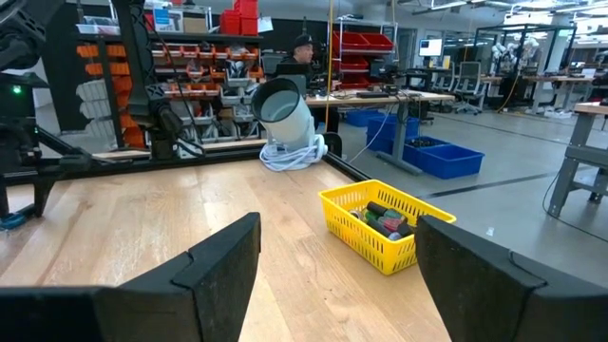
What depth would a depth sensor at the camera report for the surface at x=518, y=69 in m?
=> 4.89 metres
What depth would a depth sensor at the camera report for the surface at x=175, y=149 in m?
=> 0.71 metres
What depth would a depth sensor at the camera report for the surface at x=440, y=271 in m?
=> 0.09 metres
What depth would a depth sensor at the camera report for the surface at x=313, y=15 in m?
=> 4.72 metres
